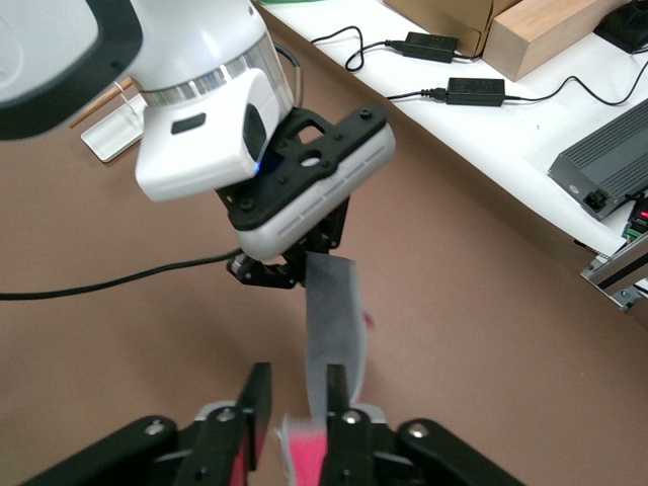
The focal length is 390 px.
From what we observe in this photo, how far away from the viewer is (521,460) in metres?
0.512

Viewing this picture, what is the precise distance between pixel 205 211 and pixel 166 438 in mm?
673

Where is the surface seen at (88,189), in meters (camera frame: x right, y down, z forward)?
(-0.488, -0.112, 0.797)

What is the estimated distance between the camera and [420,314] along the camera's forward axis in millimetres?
613

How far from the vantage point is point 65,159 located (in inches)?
33.22

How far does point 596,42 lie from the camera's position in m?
0.838

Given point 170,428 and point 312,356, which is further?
point 312,356

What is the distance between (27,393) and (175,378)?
0.246 metres

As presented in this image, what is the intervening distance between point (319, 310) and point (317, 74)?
2.375 feet

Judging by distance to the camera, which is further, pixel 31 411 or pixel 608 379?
pixel 31 411

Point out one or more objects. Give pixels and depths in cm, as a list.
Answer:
- towel [333,304]: 29.1 cm
- table [484,130]: 76.2 cm

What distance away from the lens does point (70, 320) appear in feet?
2.198

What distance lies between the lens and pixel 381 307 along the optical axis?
62.5 cm

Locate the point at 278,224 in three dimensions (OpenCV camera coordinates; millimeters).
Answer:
(-27, -12, 225)

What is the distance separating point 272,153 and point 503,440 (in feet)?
1.664

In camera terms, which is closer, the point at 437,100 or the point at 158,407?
the point at 158,407

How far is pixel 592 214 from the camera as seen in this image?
656 mm

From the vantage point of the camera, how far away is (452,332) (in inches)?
23.46
